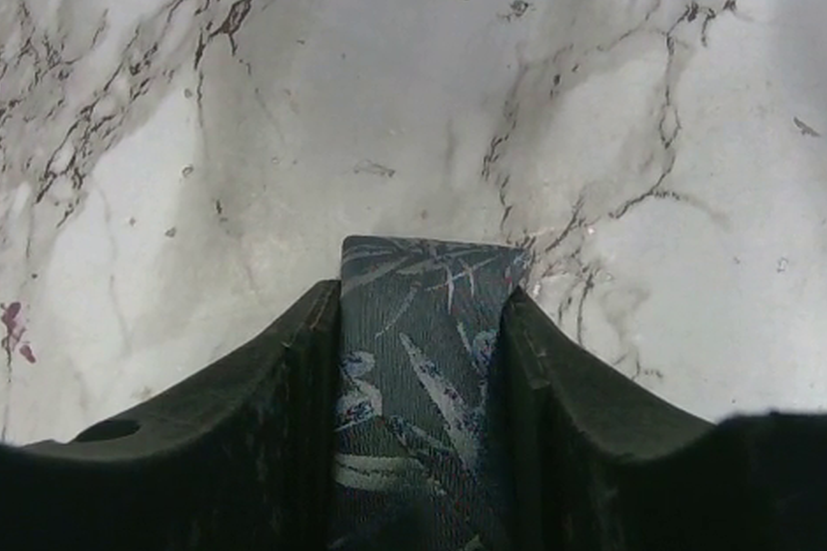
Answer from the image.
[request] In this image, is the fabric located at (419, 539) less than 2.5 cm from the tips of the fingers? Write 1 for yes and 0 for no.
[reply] 0
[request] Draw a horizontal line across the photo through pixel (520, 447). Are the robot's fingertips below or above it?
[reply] above
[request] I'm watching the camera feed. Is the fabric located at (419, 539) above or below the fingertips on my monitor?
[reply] below
